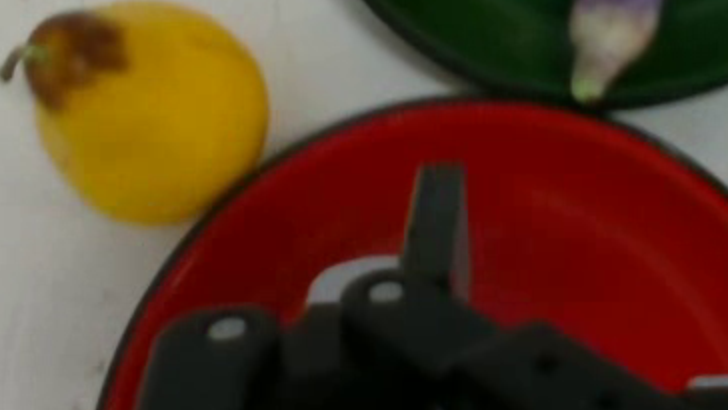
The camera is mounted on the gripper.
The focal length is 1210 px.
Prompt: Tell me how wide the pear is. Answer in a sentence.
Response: The real width of the pear is roughly 7.0 centimetres.

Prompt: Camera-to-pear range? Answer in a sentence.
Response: The distance from the camera to the pear is 38.0 centimetres.

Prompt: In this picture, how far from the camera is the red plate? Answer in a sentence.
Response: The camera is separated from the red plate by 41.1 centimetres.

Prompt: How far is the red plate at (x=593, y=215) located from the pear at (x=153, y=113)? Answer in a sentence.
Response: A straight line from the red plate to the pear would be 14.7 centimetres long.

